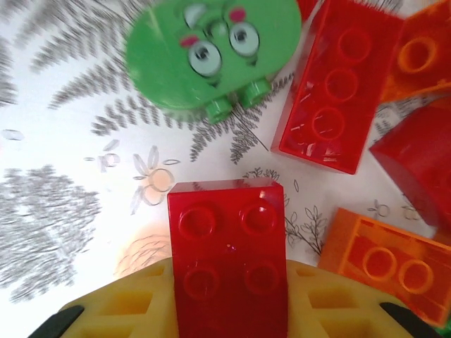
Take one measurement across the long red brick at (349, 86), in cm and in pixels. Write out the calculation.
Real span ≈ 3.1 cm
Opposite edges: (303, 71), (379, 96)
Apparent span = √((379 − 303)² + (96 − 71)²) = 80 px
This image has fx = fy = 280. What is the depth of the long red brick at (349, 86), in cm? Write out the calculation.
Distance = focal length × real span / apparent span = 280 × 3.1 / 80 = 10.8 cm
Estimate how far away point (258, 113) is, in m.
0.127
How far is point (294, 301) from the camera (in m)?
0.066
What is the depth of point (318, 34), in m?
0.103
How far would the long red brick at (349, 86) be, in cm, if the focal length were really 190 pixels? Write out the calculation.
Distance = focal length × real span / apparent span = 190 × 3.1 / 80 = 7.4 cm
